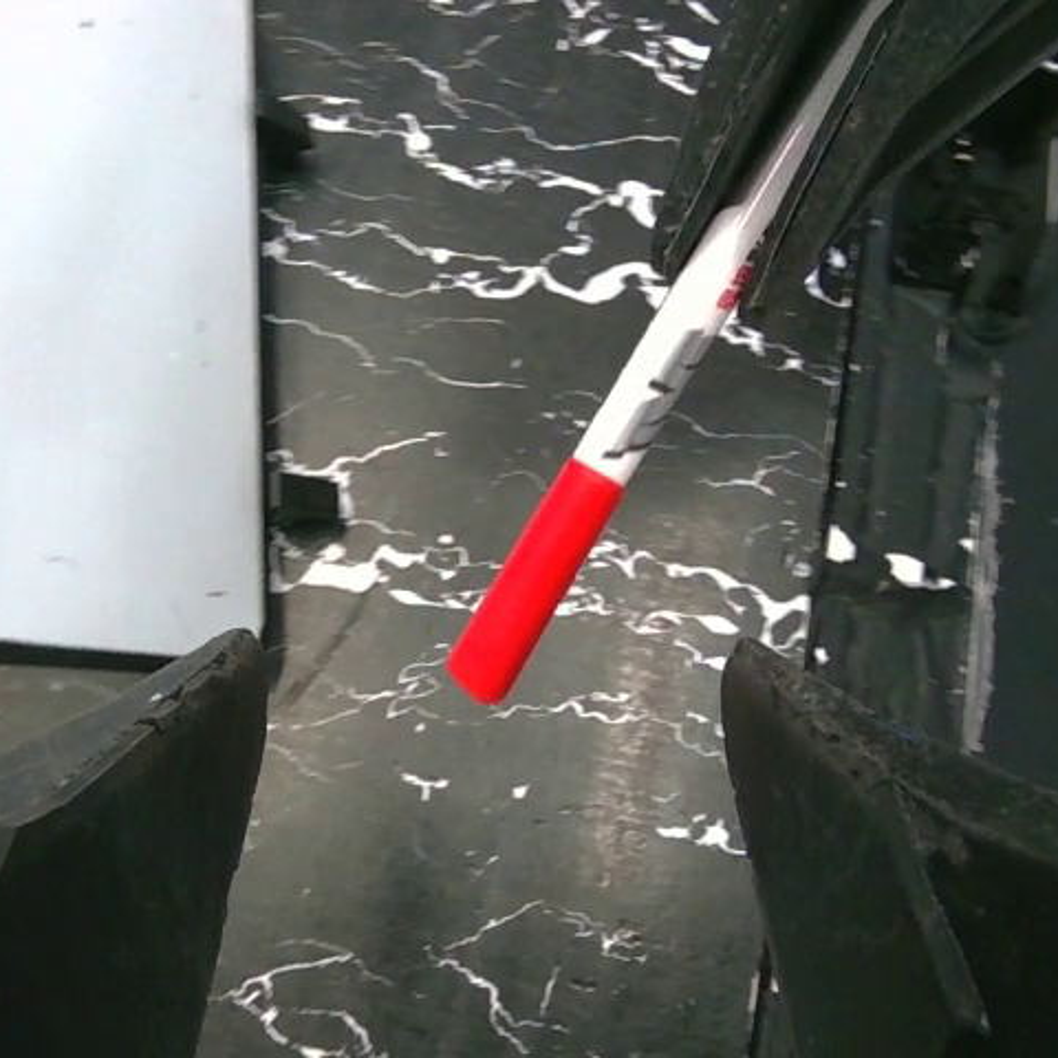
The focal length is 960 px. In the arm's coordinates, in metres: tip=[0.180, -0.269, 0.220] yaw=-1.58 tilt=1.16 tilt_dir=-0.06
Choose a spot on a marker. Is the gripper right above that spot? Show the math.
Marker: pixel (565, 527)
Going straight down, the gripper lands at: (487, 656)
Gap right in the image ≈ 0.012 m
Gap up in the image ≈ 0.019 m
Image right, in the arm's axes = (cos(yaw), sin(yaw)) = (cos(-1.58), sin(-1.58)) = (-0.009, -1.000)
Image up, in the arm's axes = (-sin(yaw), cos(yaw)) = (1.000, -0.009)
Move = gap right * image right + gap up * image up = 0.012 * (-0.009, -1.000) + 0.019 * (1.000, -0.009) = (0.019, -0.012) m
New position = tip + move = (0.180, -0.269) + (0.019, -0.012) = (0.199, -0.281) m
Length of the move = sqrt(0.019^2 + (-0.012)^2) = 0.022 m
Lined up (within 0.02 m)? 0.022 >= 0.02, so no
